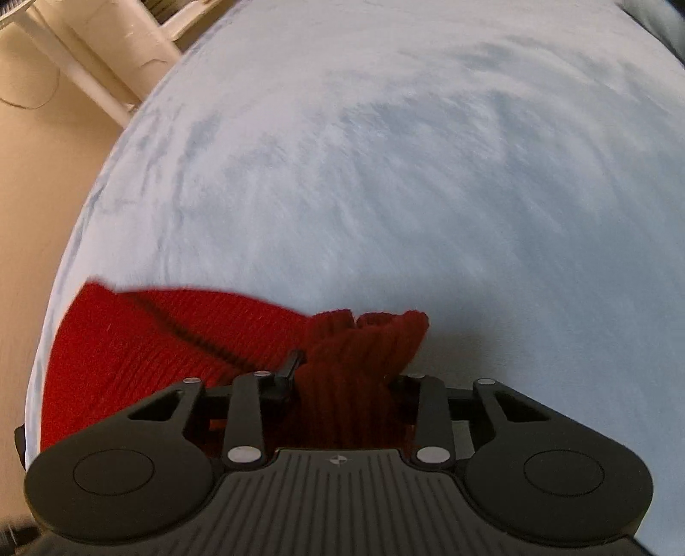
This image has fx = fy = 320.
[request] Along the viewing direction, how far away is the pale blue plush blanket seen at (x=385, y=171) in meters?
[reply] 0.207 m
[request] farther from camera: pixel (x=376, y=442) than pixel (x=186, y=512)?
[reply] yes
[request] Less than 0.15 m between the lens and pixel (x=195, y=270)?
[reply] no
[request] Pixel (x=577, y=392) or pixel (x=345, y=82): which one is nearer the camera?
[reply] pixel (x=577, y=392)
